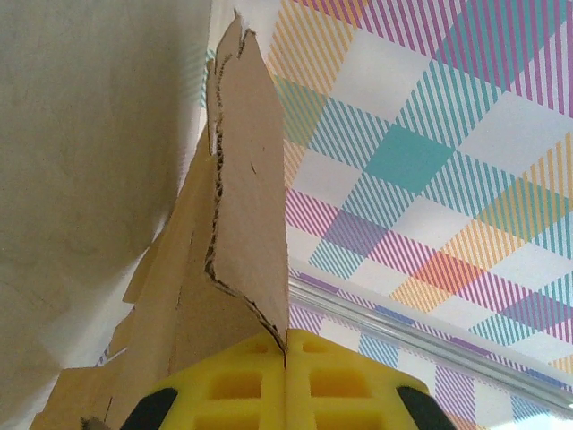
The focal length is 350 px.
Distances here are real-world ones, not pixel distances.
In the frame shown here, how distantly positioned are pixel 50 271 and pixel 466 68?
45.7 cm

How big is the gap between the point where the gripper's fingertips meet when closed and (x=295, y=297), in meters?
0.68

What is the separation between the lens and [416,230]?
1.840 ft

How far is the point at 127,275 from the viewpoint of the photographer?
0.50 m

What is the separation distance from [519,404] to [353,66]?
0.80 meters

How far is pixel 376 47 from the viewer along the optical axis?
0.39 m

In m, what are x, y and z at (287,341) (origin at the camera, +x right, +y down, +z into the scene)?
(0.001, 0.029, 0.081)

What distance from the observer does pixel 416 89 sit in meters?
0.41

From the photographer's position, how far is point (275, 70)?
43.7 centimetres

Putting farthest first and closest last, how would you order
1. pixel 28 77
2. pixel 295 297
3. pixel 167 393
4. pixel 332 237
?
pixel 295 297 → pixel 332 237 → pixel 28 77 → pixel 167 393

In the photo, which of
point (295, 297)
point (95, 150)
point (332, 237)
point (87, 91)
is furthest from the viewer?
point (295, 297)

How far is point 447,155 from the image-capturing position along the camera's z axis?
0.45 m

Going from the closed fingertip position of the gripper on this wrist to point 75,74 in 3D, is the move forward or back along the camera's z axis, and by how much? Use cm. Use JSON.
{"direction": "forward", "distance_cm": 14.6}

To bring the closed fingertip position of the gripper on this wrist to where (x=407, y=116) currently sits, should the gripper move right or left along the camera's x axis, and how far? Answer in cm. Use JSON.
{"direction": "right", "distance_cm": 15.5}

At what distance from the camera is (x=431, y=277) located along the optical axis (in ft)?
2.07

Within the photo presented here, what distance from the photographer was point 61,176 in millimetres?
268

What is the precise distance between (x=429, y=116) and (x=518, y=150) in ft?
0.38

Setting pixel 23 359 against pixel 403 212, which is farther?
pixel 403 212

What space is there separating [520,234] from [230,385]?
56.3 centimetres

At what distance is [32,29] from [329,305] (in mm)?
681

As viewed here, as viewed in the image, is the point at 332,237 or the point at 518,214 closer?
the point at 518,214

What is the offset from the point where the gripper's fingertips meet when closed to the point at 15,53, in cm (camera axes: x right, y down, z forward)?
(-14.5, -12.4, 9.7)

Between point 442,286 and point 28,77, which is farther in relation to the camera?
point 442,286

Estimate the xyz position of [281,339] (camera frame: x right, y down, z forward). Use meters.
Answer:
(0.000, 0.028, 0.079)

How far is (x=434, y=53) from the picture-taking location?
372 mm

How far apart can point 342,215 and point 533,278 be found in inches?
12.60

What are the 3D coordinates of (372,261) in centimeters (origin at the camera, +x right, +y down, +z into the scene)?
(16.7, 8.3, 64.8)
